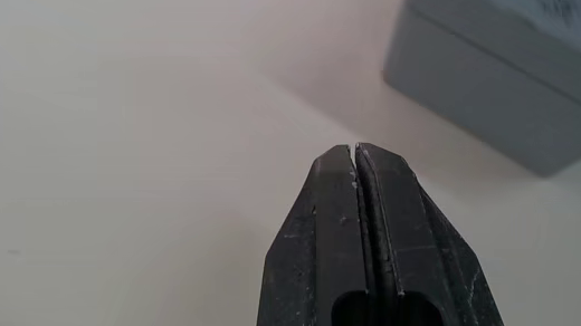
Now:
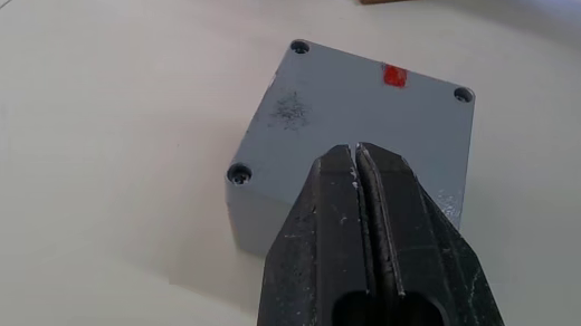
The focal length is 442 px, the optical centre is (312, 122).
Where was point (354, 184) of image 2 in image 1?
on the gripper
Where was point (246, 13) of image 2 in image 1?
out of view
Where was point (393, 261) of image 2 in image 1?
on the gripper
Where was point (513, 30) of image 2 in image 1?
out of view
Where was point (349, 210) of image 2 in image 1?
on the gripper
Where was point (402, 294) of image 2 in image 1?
on the gripper
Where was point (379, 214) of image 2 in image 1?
on the gripper
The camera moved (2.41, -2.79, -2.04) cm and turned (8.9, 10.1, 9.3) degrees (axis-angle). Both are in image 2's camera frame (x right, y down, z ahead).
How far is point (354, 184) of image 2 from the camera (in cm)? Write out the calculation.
In image 1: it moves with the camera, so can't triangulate
Depth: about 7.3 cm
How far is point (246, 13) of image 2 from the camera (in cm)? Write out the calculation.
In image 1: out of view, so can't triangulate
Depth: about 25.8 cm
